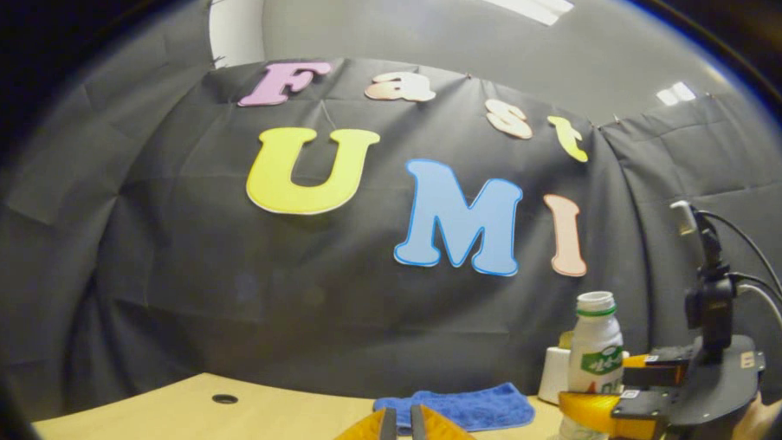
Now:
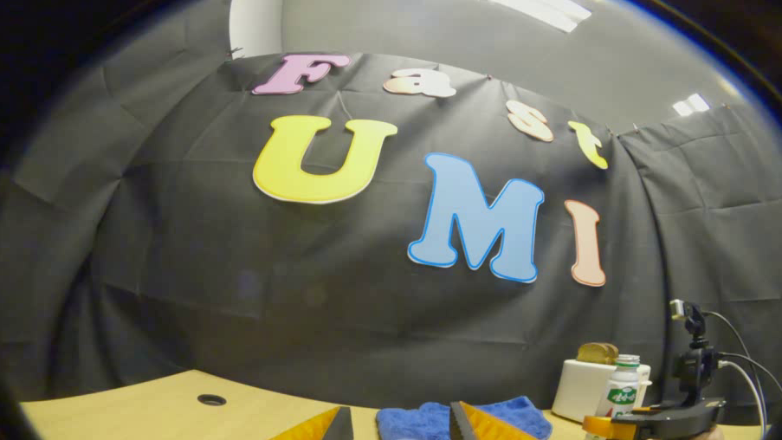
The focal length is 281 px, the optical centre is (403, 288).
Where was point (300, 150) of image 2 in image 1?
[288, 162]
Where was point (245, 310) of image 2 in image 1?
[249, 315]
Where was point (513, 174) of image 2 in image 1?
[491, 174]
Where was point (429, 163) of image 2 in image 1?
[411, 169]
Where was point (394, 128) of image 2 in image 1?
[377, 136]
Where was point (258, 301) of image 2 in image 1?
[260, 306]
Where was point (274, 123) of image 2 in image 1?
[262, 136]
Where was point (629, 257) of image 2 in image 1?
[610, 247]
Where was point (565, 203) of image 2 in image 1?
[545, 198]
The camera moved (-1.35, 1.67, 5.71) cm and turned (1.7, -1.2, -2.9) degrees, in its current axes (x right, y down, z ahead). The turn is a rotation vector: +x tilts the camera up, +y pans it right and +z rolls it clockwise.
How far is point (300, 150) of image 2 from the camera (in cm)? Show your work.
In image 1: (288, 162)
Lens distortion: too large to triangulate
Estimated depth ≈ 57.4 cm
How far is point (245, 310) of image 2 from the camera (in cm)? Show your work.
In image 1: (249, 315)
Lens distortion: too large to triangulate
Estimated depth ≈ 53.7 cm
